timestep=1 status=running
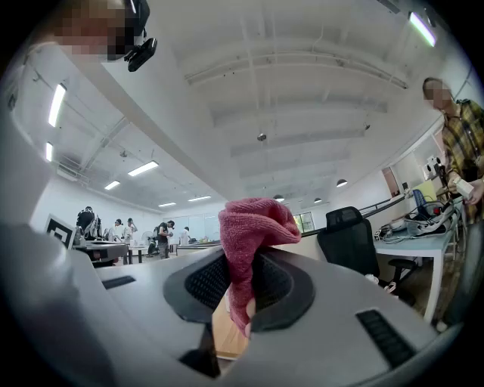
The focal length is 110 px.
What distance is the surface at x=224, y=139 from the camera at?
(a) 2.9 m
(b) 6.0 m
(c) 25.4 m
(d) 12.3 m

a

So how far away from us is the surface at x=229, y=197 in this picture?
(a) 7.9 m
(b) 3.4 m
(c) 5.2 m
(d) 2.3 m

b

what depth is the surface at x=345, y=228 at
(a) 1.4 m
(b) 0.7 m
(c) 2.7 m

b

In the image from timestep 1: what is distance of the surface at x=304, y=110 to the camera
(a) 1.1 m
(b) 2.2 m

b

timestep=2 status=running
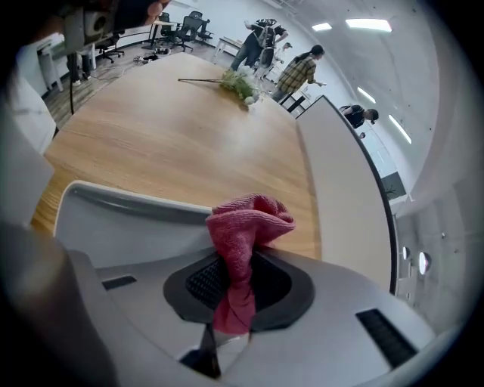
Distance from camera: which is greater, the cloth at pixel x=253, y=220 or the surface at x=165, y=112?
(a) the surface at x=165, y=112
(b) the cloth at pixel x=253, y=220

a

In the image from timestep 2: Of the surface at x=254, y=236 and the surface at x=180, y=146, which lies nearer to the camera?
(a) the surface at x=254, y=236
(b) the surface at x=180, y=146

a

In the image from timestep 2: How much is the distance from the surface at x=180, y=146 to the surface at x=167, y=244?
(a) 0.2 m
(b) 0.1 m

a

